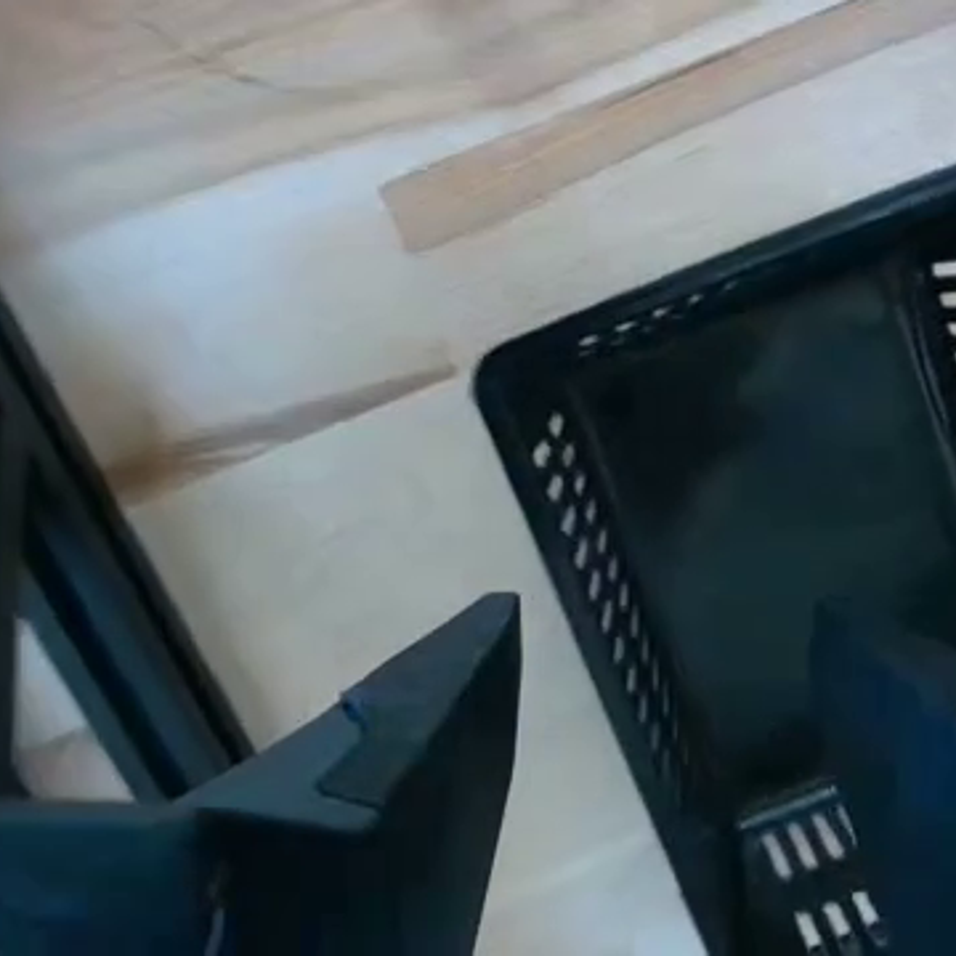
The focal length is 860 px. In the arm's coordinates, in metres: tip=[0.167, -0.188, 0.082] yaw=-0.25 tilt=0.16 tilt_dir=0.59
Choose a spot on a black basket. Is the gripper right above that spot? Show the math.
Black basket: pixel (867, 505)
Spot straight below the gripper: (604, 472)
Offset right in the image ≈ 0.066 m
Offset up in the image ≈ -0.010 m
Image right, in the arm's axes = (cos(yaw), sin(yaw)) = (cos(-0.25), sin(-0.25)) = (0.969, -0.247)
Image up, in the arm's axes = (-sin(yaw), cos(yaw)) = (0.247, 0.969)
Move = offset right × image right + offset up × image up = 0.066 × (0.969, -0.247) + (-0.010) × (0.247, 0.969) = (0.061, -0.026) m
Goal = tip + move = (0.167, -0.188) + (0.061, -0.026) = (0.228, -0.214) m
Distance to move = √(0.061² + (-0.026)²) = 0.066 m
Lined up (within 0.02 m)? 0.066 ≥ 0.02, so no
